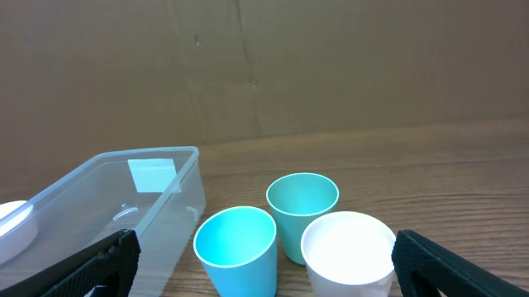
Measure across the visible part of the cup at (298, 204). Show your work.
Real size ≈ 8.3 cm
Opposite edges: (280, 237), (315, 173)
Apparent size = √((315 - 280)² + (237 - 173)²) = 73 px
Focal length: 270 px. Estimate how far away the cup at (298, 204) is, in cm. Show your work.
Distance from the camera = focal length · real size / apparent size = 270 · 8.3 / 73 = 30.7 cm
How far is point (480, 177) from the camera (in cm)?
39.0
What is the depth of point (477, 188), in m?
0.372
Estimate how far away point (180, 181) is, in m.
0.325
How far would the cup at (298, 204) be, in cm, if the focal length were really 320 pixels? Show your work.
Distance from the camera = focal length · real size / apparent size = 320 · 8.3 / 73 = 36.4 cm
